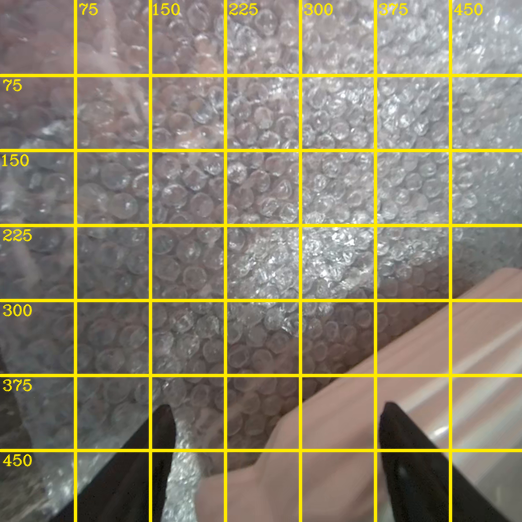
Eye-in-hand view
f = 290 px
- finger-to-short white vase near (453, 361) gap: 0.071 m
